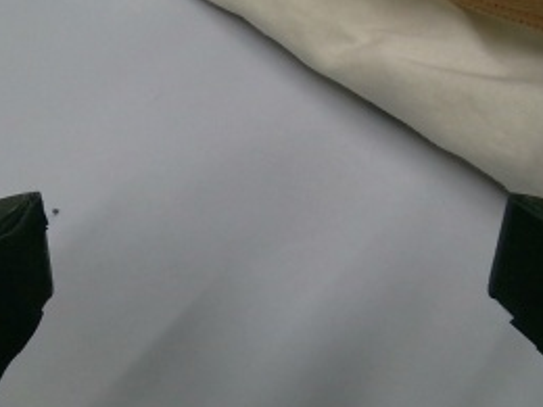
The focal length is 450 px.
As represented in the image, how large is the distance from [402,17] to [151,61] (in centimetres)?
9.6

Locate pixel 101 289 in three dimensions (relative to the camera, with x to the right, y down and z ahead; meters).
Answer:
(-0.050, 0.025, 0.129)

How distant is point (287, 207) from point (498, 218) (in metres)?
0.07

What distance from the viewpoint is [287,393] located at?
12.1 centimetres

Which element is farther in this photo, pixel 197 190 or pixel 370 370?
pixel 197 190

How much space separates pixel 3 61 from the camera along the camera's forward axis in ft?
0.55

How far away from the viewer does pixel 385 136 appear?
0.17 m

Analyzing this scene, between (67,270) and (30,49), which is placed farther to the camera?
(30,49)

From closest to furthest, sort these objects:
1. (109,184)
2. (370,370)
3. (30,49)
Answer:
(370,370)
(109,184)
(30,49)

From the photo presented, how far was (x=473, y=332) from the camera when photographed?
0.442ft

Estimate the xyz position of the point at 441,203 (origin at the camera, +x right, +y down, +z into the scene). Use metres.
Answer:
(0.056, 0.000, 0.156)

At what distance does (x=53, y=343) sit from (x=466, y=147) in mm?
141

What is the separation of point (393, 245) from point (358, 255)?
12 millimetres

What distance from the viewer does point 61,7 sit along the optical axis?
0.609 feet

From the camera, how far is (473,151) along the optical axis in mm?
154

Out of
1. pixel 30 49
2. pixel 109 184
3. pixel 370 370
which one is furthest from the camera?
pixel 30 49

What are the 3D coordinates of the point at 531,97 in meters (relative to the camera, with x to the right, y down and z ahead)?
(0.081, -0.033, 0.147)

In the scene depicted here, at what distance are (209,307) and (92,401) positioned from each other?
0.128 ft

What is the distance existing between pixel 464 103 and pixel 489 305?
6.5 centimetres

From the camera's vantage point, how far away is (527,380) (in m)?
0.13

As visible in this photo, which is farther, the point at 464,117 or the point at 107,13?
the point at 107,13

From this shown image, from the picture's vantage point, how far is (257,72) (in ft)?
0.58

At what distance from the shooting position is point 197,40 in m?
0.18
